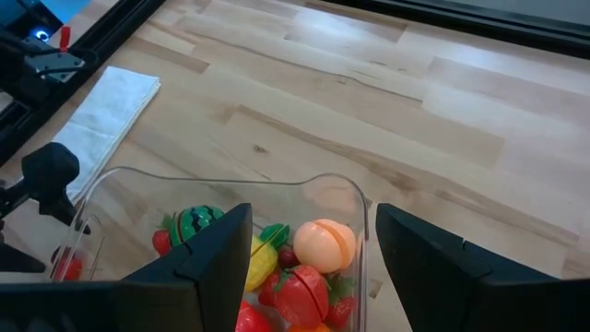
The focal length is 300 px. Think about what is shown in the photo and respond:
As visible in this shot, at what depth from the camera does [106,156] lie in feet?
1.40

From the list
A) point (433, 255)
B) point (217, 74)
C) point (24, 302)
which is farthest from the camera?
point (217, 74)

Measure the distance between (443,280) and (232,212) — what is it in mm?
62

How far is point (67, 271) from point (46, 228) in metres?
0.09

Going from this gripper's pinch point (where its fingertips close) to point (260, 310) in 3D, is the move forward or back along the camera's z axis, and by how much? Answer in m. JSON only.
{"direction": "forward", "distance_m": 0.186}

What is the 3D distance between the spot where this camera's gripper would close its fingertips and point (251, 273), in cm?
19.6

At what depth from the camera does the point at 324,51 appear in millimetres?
439

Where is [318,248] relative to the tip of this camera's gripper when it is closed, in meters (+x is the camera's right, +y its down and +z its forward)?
(0.012, 0.057, 0.164)

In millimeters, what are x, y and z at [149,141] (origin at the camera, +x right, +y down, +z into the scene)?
(-207, -34, 430)

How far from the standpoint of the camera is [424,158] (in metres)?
0.34

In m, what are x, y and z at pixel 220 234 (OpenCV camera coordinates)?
(-0.019, 0.018, 0.079)

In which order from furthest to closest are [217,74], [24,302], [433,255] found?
[217,74] > [433,255] > [24,302]

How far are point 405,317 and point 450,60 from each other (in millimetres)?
315

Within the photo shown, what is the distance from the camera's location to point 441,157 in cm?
33.3

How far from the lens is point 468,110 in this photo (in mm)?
352

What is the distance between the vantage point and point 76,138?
455 millimetres

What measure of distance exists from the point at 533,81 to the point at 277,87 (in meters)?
0.32

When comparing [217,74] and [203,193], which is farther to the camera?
[217,74]

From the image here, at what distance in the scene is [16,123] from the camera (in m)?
0.49

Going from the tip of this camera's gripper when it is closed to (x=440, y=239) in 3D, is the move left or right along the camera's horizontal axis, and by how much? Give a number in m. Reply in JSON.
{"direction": "right", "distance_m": 0.028}

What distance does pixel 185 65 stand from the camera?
0.49m

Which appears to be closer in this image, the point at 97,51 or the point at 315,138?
the point at 315,138

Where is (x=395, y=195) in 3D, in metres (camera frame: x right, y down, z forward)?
(0.110, 0.033, 0.325)

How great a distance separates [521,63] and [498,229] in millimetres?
218

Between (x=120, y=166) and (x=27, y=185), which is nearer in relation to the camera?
(x=27, y=185)

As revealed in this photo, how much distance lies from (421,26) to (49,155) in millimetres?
485

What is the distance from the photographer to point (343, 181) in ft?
1.13
